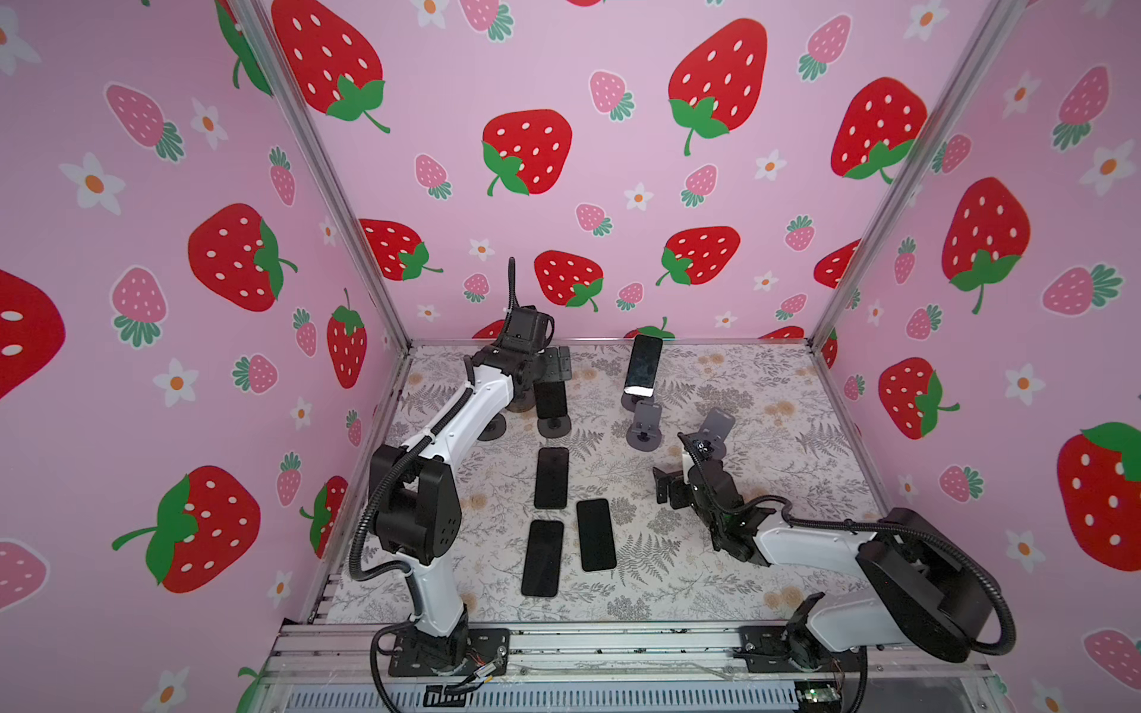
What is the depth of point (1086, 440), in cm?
58.4
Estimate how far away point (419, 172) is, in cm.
90.7
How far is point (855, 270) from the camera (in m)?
1.063
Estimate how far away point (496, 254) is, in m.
1.063
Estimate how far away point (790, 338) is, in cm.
127.1
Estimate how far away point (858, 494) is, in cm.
94.9
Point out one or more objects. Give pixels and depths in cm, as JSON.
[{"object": "black phone", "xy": [552, 467], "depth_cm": 96.6}, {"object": "purple edged black phone", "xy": [544, 556], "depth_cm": 86.3}, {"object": "silver edged black phone", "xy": [594, 529], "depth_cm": 88.2}, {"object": "grey stand", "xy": [631, 400], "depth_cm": 110.6}, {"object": "green edged black phone", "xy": [642, 376], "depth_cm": 103.7}, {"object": "grey stand", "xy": [718, 423], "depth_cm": 95.1}]
